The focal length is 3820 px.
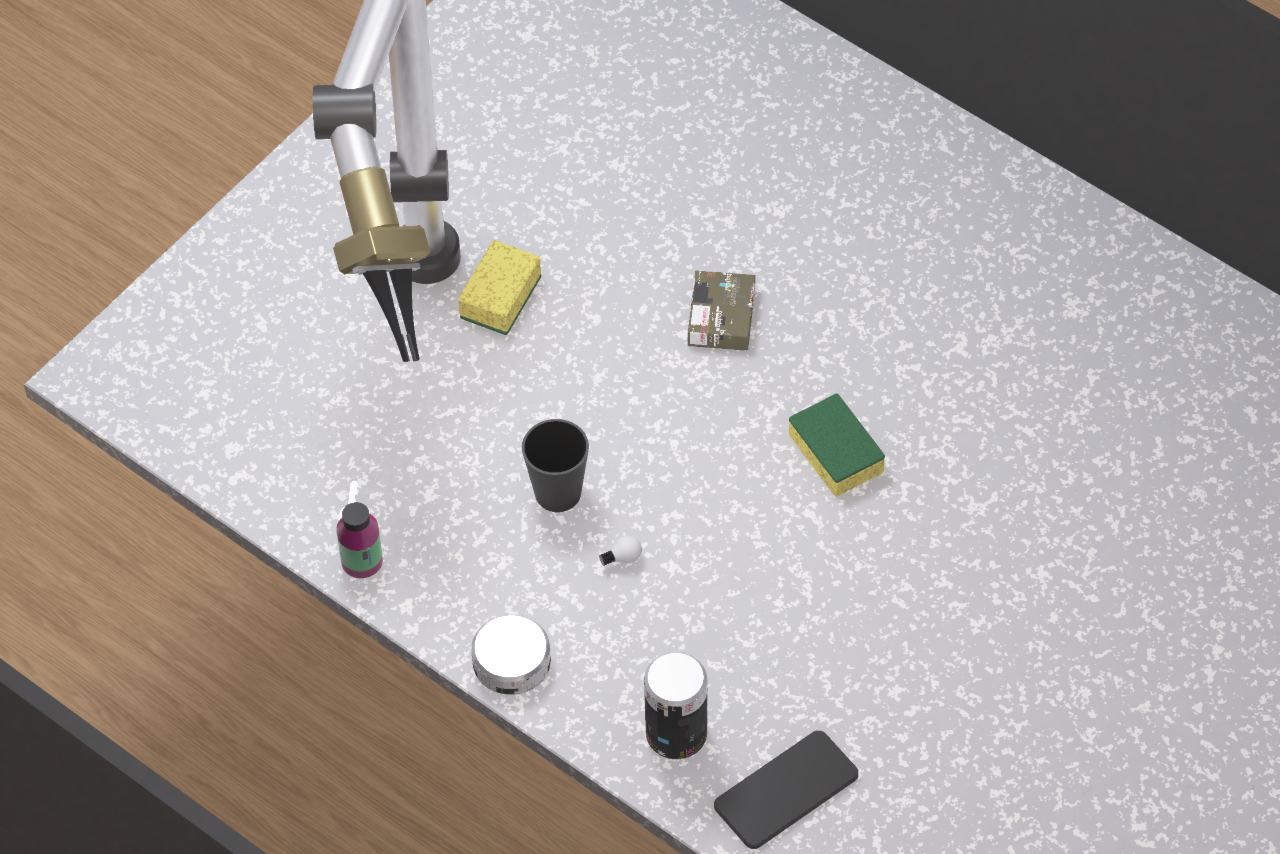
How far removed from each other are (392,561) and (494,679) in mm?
209

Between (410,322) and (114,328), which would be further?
(114,328)

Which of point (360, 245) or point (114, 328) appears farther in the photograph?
point (114, 328)

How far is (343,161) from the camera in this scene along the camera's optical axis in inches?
159.35

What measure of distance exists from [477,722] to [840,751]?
0.966 metres

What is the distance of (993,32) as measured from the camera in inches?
174.08

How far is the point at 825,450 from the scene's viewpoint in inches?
167.62

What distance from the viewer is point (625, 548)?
13.764ft

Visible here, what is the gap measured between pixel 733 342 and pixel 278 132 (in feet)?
4.352

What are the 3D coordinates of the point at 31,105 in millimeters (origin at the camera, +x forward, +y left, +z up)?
(5523, 879, 465)

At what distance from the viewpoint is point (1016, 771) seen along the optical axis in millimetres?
4066

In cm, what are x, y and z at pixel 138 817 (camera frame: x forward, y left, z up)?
(390.1, 51.2, -39.8)

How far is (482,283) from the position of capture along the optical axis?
14.393 feet

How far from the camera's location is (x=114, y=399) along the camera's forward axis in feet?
14.279

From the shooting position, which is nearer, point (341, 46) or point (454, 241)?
point (454, 241)

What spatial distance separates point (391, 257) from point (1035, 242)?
2.773 feet

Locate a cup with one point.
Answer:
[556,463]

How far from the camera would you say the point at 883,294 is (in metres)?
4.418
